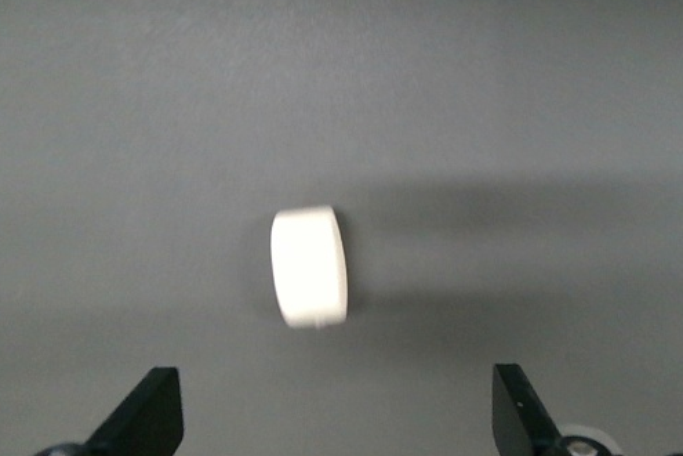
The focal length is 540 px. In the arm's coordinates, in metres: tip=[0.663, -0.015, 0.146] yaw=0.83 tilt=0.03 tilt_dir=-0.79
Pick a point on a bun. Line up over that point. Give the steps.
Bun: pixel (307, 267)
Spot straight below the gripper: (355, 274)
Error right in the image ≈ -0.024 m
Error up in the image ≈ 0.013 m
Image right, in the arm's axes = (cos(yaw), sin(yaw)) = (cos(0.83), sin(0.83)) = (0.675, 0.738)
Image up, in the arm's axes = (-sin(yaw), cos(yaw)) = (-0.738, 0.675)
Move = error right · image right + error up · image up = -0.024 · (0.675, 0.738) + 0.013 · (-0.738, 0.675) = (-0.026, -0.009) m
Target = tip + move = (0.663, -0.015) + (-0.026, -0.009) = (0.637, -0.024) m
Length of the move = √((-0.026)² + (-0.009)²) = 0.028 m
Lined up to begin with (within 0.02 m)? 0.028 ≥ 0.02, so no
